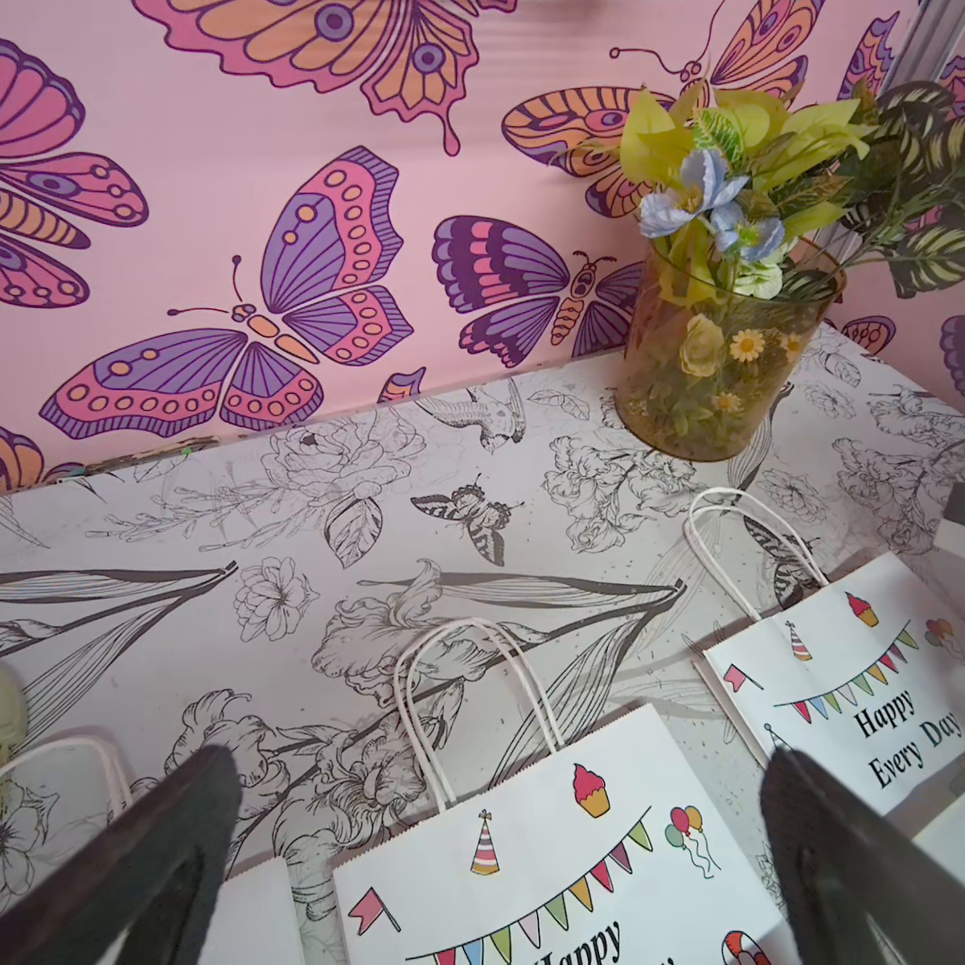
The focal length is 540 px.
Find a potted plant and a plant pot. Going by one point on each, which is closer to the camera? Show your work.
Potted plant: at (757, 172), depth ~ 37.8 cm
Plant pot: at (709, 363), depth ~ 45.6 cm
Depths: 37.8 < 45.6
Closer to the camera: potted plant
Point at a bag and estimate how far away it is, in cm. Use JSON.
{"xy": [586, 866], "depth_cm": 29.1}
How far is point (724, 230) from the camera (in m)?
0.381
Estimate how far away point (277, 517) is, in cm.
43.2
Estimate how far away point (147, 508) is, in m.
0.426
